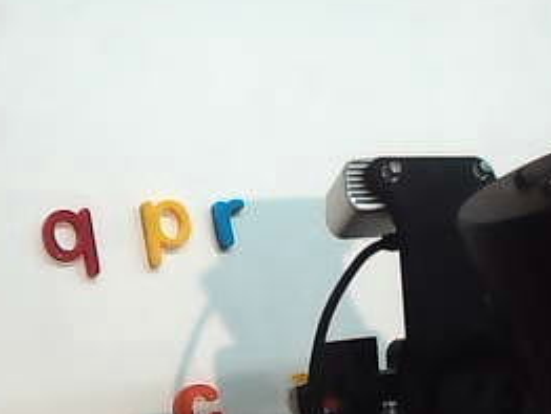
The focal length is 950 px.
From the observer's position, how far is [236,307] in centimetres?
46.8

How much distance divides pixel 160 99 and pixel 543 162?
24.7cm

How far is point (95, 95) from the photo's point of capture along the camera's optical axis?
46.9cm

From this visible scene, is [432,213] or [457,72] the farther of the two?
[457,72]

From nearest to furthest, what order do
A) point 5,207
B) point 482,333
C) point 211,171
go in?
point 482,333 < point 5,207 < point 211,171

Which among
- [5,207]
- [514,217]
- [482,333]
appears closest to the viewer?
[514,217]

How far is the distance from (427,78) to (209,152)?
147 millimetres

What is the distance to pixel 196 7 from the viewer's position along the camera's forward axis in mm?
506

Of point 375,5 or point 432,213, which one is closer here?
point 432,213

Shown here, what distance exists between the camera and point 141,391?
43.7cm

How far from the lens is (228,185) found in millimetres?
485

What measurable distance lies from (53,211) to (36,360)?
0.070 meters

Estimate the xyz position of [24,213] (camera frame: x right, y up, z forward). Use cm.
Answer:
(-11.4, -0.3, 43.8)

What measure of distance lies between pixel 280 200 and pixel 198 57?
0.083m

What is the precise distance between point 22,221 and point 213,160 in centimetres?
10.1

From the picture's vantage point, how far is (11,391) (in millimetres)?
413

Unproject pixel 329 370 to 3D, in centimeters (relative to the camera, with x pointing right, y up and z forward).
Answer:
(2.0, -6.1, 34.9)

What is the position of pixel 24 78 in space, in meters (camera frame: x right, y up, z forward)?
(-0.117, 0.059, 0.456)

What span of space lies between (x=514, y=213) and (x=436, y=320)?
4.00 inches

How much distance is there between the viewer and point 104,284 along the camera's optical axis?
444 millimetres

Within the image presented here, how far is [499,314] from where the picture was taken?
0.871 feet

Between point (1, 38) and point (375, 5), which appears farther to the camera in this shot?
point (375, 5)

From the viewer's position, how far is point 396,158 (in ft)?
1.170
